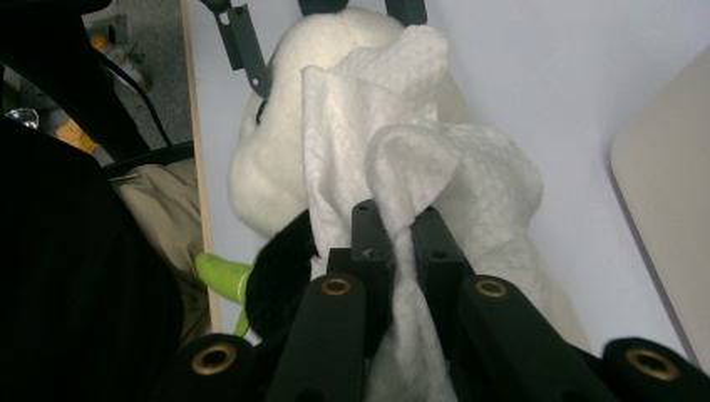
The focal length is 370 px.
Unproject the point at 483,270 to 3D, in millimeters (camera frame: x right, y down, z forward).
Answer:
(36, 19, 101)

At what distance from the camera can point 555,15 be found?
0.307 meters

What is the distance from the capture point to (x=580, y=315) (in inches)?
8.89

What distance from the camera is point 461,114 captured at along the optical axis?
177 mm

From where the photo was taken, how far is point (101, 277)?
0.302 m

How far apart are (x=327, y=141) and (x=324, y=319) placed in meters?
0.075

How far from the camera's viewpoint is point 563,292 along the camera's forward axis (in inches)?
8.89

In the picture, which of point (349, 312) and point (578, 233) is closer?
point (349, 312)

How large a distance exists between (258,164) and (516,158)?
0.106 m

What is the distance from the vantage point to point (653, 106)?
206mm

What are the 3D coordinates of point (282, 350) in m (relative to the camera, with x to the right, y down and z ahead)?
(-0.013, 0.027, 0.064)

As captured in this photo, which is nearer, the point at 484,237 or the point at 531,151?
the point at 484,237

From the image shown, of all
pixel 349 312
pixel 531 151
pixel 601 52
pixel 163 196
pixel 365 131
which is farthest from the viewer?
pixel 163 196

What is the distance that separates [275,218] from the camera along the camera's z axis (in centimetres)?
16.1

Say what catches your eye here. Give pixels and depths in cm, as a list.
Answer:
- wipe (419, 158): 11.0 cm
- plush (267, 158): 15.6 cm

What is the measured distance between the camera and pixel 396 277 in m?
0.087

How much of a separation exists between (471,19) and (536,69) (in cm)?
7.2

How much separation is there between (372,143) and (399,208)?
27mm
